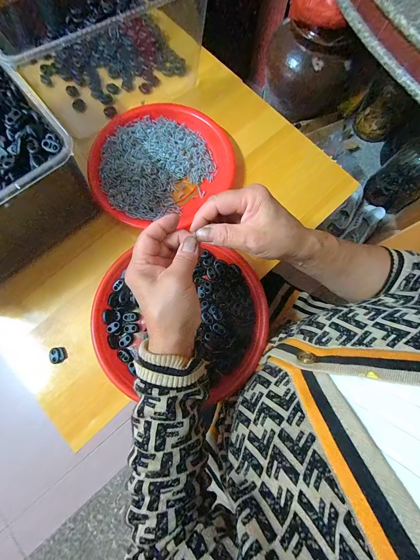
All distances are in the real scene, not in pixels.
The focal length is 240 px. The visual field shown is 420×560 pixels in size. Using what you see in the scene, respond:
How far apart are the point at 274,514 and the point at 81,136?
1.761 ft

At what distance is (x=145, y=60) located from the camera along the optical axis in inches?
18.05

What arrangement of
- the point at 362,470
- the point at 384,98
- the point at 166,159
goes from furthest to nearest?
the point at 384,98 > the point at 166,159 > the point at 362,470

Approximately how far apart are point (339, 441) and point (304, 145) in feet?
1.442

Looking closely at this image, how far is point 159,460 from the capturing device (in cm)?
21.3

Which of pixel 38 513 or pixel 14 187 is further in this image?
pixel 38 513

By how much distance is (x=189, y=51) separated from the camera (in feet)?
1.495

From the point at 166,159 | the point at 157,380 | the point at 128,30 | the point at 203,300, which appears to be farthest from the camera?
the point at 128,30

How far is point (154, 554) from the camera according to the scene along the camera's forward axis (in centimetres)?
19.6

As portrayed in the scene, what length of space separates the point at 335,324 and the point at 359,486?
128 millimetres

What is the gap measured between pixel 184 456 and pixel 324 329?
7.00 inches

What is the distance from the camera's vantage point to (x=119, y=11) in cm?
46.4

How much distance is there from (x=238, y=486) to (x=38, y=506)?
1.141 meters

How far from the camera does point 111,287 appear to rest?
34.7 cm

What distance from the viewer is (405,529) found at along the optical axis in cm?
11.5

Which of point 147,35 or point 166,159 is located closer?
point 166,159

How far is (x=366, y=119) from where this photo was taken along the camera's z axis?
940mm

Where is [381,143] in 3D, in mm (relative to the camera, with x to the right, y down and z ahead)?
(694, -551, 981)

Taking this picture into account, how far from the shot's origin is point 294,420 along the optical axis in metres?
0.191

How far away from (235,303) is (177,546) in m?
0.247

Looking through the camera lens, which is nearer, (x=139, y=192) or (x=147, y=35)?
(x=139, y=192)

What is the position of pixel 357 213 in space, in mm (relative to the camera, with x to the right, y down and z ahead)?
(519, -234, 852)

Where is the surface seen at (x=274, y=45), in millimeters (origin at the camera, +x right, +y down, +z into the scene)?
(203, -732, 757)
